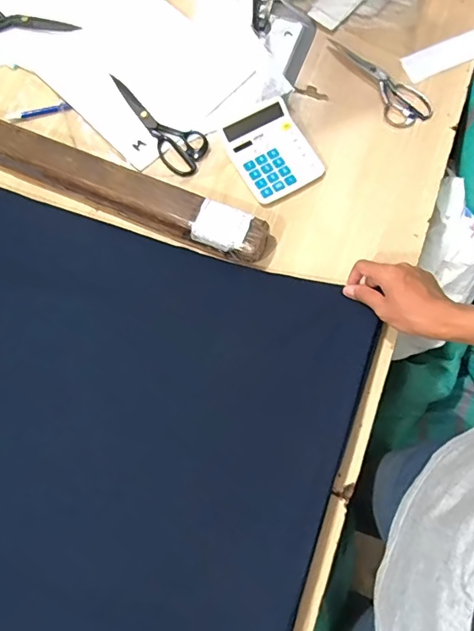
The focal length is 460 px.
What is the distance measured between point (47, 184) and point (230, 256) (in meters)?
0.304

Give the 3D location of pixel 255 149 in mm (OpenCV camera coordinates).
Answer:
(28, -254, 711)

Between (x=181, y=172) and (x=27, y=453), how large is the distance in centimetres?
46.6

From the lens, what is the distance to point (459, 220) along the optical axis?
2.620 ft

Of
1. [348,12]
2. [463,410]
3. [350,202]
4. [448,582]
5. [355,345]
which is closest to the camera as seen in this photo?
[448,582]

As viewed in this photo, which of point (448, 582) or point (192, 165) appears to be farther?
point (192, 165)

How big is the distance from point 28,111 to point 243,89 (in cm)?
35.4

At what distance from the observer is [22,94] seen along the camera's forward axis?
2.546 ft

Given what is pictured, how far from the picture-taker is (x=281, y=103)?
28.38 inches

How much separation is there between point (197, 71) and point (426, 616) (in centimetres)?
79.7

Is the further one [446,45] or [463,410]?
[463,410]

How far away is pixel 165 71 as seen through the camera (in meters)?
0.776

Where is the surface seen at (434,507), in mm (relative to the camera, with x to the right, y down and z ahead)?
(184, 179, 431)

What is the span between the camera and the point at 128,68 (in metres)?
0.773

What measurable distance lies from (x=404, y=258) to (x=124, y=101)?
0.511m

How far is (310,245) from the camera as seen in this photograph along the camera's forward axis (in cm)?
68.8

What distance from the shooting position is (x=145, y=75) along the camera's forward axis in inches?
30.39

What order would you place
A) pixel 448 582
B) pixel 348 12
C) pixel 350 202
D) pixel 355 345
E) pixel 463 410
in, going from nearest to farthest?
1. pixel 448 582
2. pixel 355 345
3. pixel 350 202
4. pixel 348 12
5. pixel 463 410

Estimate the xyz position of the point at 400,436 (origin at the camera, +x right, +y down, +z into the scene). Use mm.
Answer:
(364, 269, 1034)

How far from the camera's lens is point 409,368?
3.168 ft

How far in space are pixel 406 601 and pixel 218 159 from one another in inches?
24.09

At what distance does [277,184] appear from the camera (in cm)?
70.1

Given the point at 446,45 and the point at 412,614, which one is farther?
the point at 446,45
